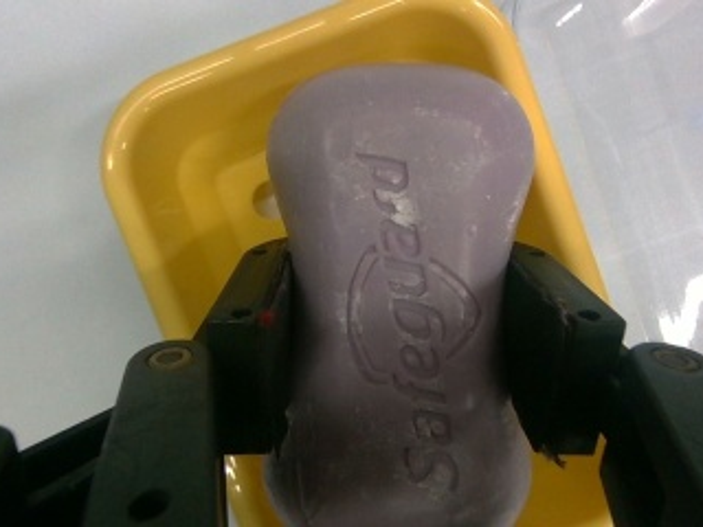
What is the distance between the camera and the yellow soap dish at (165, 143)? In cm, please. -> 11.1cm
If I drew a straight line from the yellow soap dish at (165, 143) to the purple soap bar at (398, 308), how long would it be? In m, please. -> 0.071m
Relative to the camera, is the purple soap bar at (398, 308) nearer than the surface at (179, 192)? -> yes
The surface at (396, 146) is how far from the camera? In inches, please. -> 2.9in
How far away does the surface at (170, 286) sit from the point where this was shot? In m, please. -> 0.104m
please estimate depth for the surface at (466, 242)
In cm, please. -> 7.5cm
